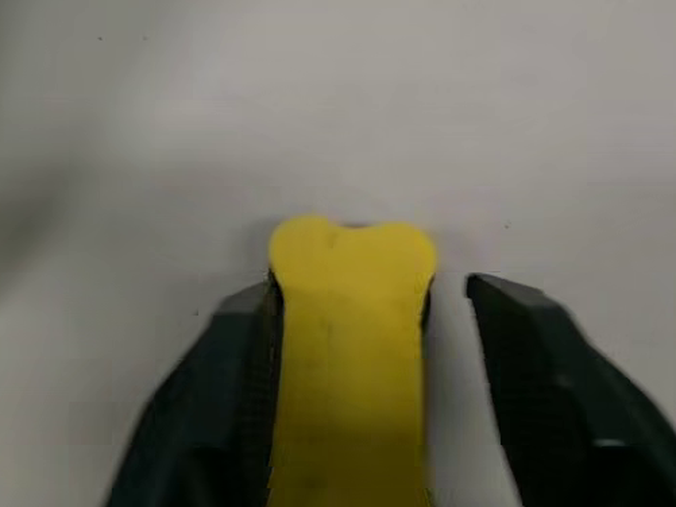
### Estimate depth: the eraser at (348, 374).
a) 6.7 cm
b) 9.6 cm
b

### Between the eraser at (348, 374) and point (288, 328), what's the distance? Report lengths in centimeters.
1.4 cm

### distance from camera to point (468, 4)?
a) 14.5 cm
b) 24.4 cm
a

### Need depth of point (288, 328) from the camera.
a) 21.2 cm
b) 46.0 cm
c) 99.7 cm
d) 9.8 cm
d

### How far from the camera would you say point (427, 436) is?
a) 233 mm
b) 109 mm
b

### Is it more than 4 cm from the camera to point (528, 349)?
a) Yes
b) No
a

